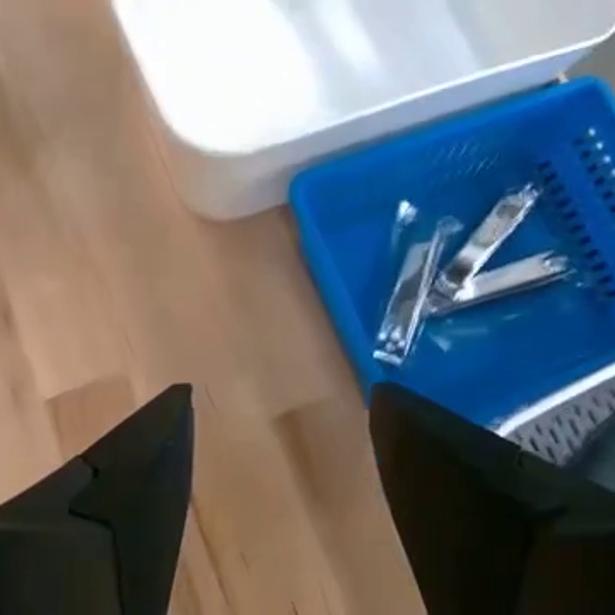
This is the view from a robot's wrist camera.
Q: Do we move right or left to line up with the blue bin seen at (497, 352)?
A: Right.
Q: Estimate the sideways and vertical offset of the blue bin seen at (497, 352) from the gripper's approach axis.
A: The alignment correction needed for the blue bin seen at (497, 352) in the gripper's frame is 112 millimeters to the right and 56 millimeters down.
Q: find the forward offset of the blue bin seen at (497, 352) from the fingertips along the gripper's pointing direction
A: Still 141 millimeters.
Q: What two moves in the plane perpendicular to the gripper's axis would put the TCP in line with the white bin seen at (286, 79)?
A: It's 13 millimeters to the right and 66 millimeters up in the gripper's frame.
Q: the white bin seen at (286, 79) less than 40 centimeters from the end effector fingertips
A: yes
